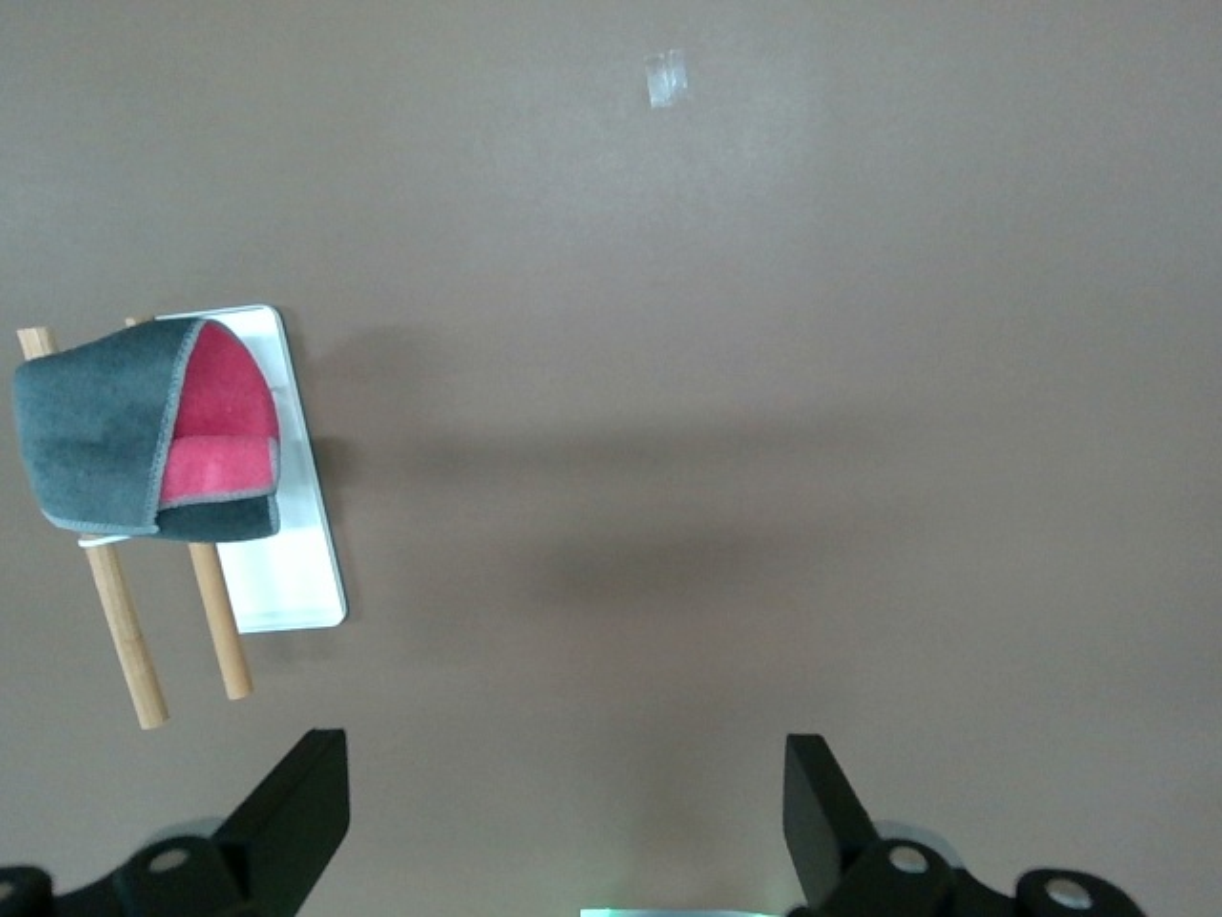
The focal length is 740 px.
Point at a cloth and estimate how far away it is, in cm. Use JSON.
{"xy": [146, 425], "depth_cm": 40.5}
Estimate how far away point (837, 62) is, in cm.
44.9
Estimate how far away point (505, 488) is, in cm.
53.5
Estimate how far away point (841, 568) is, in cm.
53.4
